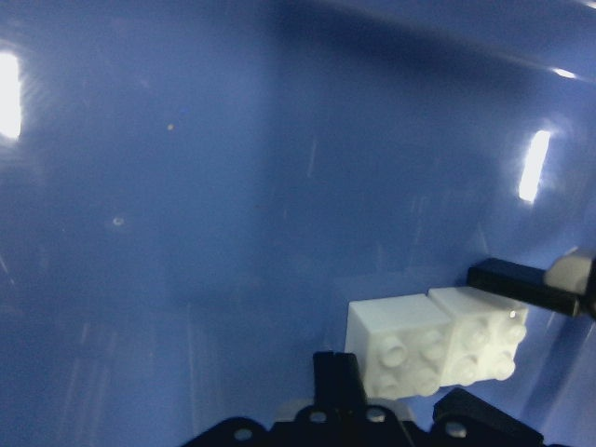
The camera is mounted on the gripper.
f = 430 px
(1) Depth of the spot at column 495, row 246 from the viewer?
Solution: 17.5 cm
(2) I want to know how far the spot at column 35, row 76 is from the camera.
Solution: 11.0 cm
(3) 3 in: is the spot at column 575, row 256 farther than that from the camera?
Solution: Yes
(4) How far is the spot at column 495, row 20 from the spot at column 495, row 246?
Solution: 8.5 cm
